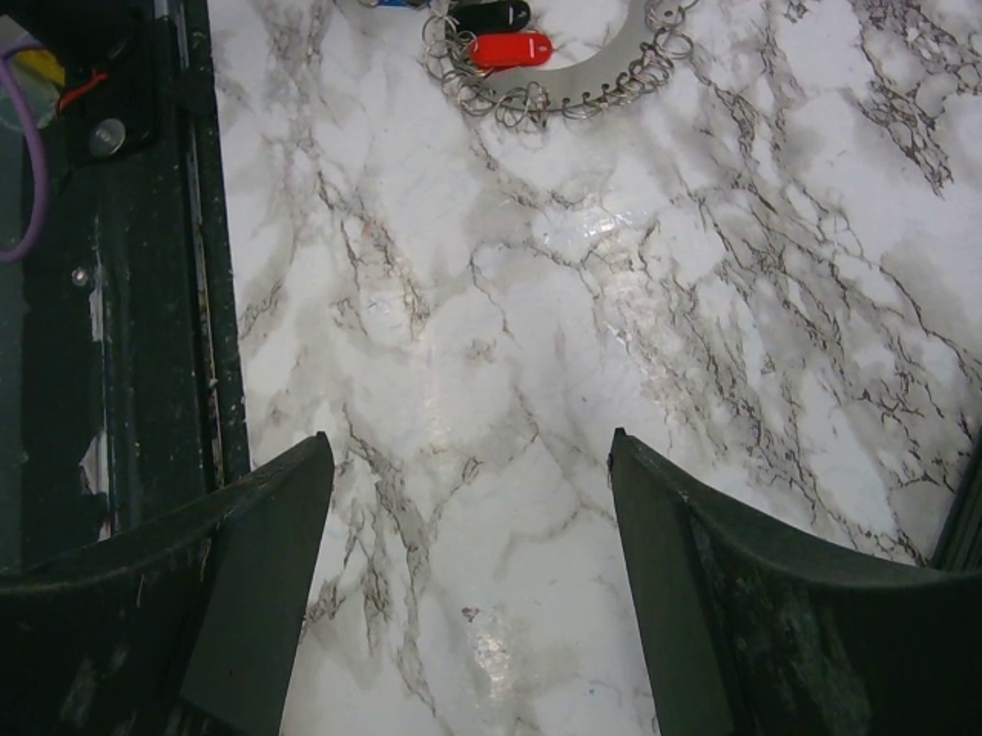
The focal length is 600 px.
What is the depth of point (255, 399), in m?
0.34
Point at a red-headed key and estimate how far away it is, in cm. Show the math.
Pixel: (496, 49)
Edge pixels: (471, 52), (551, 49)
Apparent size = √((551 - 471)² + (52 - 49)²) = 80 px
Actual size ≈ 4.7 cm
Distance = focal length · actual size / apparent size = 600 · 4.7 / 80 = 35.2 cm
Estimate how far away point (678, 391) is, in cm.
29.0
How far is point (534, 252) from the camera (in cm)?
32.4
